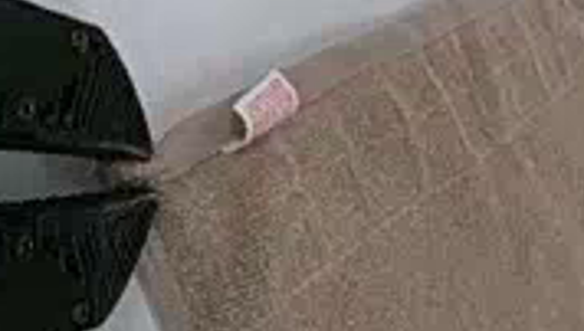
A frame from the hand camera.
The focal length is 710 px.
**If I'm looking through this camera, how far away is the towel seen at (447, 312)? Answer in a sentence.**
The distance from the camera to the towel seen at (447, 312) is 30.9 centimetres.

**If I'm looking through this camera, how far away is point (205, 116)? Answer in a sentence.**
The distance from the camera to point (205, 116) is 26.5 centimetres.

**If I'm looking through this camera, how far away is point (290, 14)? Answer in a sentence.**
The distance from the camera to point (290, 14) is 29.6 centimetres.

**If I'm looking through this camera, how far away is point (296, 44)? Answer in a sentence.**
The distance from the camera to point (296, 44) is 29.4 centimetres.

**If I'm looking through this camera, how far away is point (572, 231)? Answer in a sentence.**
The distance from the camera to point (572, 231) is 37.1 centimetres.

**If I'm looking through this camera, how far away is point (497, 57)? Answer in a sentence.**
The distance from the camera to point (497, 57) is 35.4 centimetres.

